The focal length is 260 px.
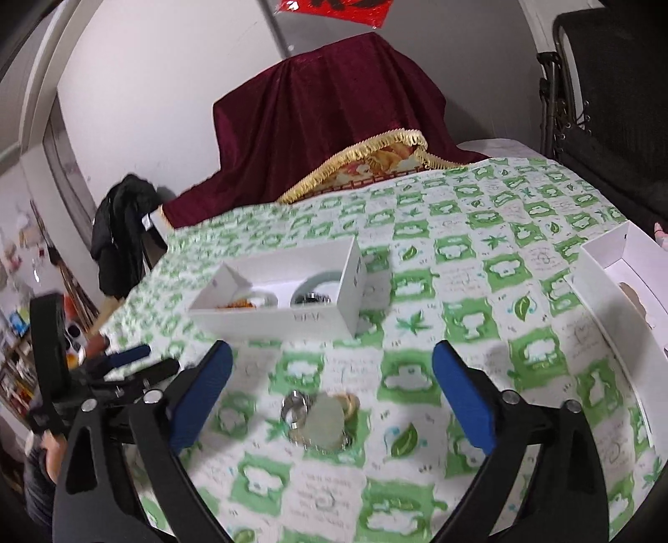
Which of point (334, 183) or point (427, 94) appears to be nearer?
point (427, 94)

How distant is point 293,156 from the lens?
48.8cm

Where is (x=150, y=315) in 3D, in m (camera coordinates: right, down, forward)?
(-0.331, 0.076, 0.377)

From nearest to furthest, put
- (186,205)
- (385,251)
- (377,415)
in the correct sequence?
(377,415) < (385,251) < (186,205)

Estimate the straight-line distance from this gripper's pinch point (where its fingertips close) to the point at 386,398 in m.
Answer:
0.067

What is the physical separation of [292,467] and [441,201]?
1.178 ft

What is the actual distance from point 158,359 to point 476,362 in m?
0.357

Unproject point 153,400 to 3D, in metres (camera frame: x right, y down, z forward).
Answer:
(-0.058, 0.041, 0.061)

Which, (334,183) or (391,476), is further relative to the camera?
(334,183)

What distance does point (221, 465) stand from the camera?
0.470 ft

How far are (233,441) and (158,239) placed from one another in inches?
47.05

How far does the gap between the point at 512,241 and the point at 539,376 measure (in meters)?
0.155

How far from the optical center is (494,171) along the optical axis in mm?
353

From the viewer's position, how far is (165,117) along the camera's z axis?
2.451 feet

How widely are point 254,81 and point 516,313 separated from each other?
1.879 ft

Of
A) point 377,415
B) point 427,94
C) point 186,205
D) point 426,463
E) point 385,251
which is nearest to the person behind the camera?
point 426,463

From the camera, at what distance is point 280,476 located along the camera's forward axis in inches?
5.12

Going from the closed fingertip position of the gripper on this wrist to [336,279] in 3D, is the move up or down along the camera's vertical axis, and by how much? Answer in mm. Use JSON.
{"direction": "up", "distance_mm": 30}

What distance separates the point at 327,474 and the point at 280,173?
0.527 m

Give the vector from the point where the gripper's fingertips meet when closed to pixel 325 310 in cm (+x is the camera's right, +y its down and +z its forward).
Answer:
(-0.6, -0.9, 6.3)

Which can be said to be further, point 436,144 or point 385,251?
point 436,144

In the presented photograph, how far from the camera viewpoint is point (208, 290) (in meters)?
0.291

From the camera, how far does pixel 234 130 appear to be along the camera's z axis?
46.1 centimetres

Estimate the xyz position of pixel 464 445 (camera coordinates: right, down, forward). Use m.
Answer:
(0.078, 0.101, 0.111)

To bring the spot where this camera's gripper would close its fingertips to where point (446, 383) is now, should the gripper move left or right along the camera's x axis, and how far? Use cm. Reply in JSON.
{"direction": "right", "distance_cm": 4.7}

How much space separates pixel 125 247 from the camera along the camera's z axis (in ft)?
2.823

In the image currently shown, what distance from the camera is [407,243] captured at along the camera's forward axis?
0.285 m
